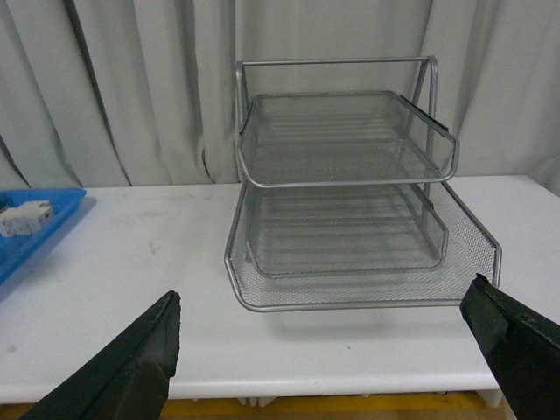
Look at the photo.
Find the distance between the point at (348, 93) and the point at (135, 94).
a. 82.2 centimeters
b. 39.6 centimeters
b. 39.6 centimeters
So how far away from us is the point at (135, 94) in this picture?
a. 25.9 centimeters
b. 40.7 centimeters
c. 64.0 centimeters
c. 64.0 centimeters
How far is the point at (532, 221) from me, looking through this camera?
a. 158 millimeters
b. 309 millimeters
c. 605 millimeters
c. 605 millimeters
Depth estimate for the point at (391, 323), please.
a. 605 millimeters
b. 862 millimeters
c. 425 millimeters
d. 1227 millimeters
c. 425 millimeters
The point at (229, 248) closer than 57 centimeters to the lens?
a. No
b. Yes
b. Yes
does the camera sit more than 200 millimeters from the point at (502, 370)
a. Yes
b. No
b. No
